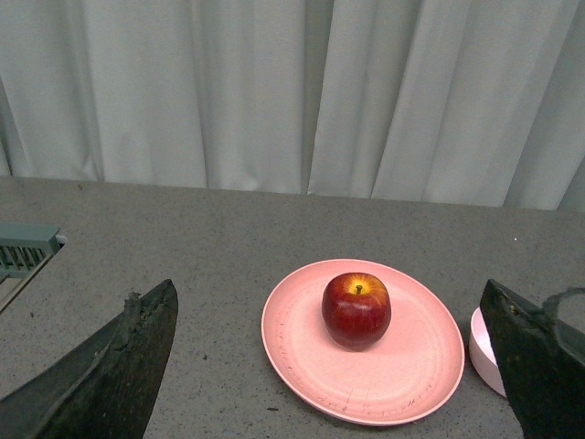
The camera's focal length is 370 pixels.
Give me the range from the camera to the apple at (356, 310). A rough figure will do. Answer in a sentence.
The depth of the apple at (356, 310) is 38 centimetres.
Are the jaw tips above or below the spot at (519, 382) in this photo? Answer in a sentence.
In the photo, the jaw tips are above the spot at (519, 382).
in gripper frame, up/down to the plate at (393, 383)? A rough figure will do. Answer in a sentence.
In the gripper frame, the vertical correction needed to align with the plate at (393, 383) is 27 centimetres down.
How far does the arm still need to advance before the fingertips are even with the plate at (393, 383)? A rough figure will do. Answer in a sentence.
The gripper's remaining advance to be level with the plate at (393, 383) is 17 centimetres.
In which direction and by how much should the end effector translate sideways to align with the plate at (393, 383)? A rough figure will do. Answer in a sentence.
Measured left/right from the fingertips, the plate at (393, 383) sits 10 centimetres right.
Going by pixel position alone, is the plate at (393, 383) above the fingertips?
No.
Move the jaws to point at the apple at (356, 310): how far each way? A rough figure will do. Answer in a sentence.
The alignment correction needed for the apple at (356, 310) in the gripper's frame is 6 centimetres right and 20 centimetres down.
